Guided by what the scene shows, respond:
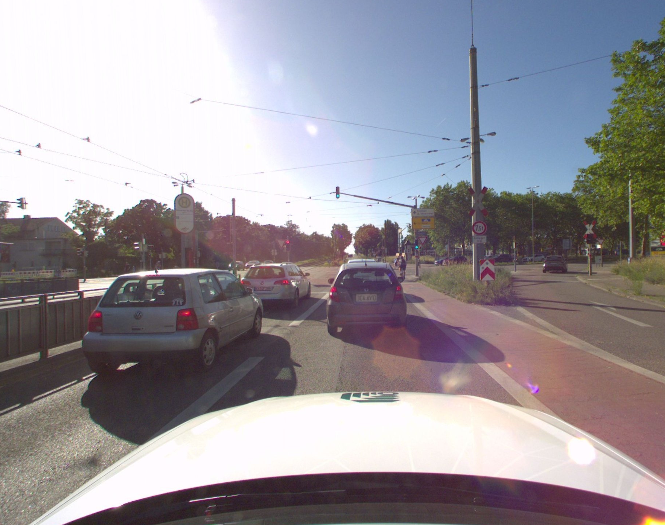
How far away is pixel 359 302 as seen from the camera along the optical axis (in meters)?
6.95

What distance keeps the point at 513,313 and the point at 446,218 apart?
2606 inches

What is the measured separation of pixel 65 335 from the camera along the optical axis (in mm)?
6341

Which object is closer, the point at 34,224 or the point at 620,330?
the point at 620,330

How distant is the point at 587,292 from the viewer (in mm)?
14539

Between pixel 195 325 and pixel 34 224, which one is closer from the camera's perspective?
pixel 195 325

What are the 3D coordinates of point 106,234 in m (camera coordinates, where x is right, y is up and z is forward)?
(-36.82, 4.61, 62.09)

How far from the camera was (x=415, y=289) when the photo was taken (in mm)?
17305

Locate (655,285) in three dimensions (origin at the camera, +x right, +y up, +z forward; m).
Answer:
(14.61, -1.03, 14.66)

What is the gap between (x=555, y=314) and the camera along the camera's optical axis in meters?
9.13

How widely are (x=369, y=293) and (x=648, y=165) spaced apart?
20.2 m

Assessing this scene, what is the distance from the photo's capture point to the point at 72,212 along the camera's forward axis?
66.2 metres

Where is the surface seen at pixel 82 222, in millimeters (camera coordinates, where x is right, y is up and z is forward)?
(-43116, 6948, 66143)

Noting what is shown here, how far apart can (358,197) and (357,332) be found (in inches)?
854

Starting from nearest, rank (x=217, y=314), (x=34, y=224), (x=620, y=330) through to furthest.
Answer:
1. (x=217, y=314)
2. (x=620, y=330)
3. (x=34, y=224)

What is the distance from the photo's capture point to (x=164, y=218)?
6586 cm

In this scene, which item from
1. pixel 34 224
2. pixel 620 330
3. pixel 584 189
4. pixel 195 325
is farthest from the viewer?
pixel 34 224

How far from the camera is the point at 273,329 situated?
8177mm

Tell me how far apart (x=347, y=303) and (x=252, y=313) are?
1.83m

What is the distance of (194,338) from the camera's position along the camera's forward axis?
16.2ft

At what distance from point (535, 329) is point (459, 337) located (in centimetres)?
193

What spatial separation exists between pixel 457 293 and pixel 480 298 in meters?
1.83

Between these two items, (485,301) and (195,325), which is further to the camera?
(485,301)
